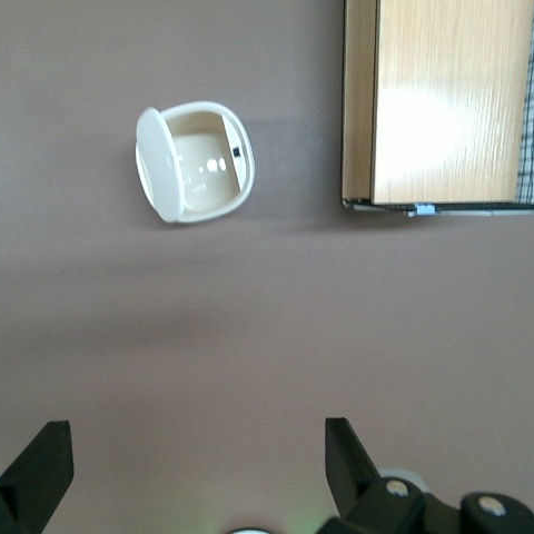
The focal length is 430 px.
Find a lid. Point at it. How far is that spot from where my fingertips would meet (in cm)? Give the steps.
Where the fingertips would meet: at (202, 415), depth ~ 15.5 cm
Lid: at (154, 139), depth ~ 47.9 cm
Forward = object depth - fingertip depth = 47.9 - 15.5 = 32.4 cm
Right of the fingertips ~ -7.5 cm
Down from the fingertips ~ -19.7 cm
Straight-line distance = sqrt(forward**2 + right**2 + down**2) = sqrt(32.4**2 + (-7.5)**2 + (-19.7)**2) = 38.7 cm
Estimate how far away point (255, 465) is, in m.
0.709
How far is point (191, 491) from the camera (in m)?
0.721
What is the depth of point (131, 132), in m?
0.617
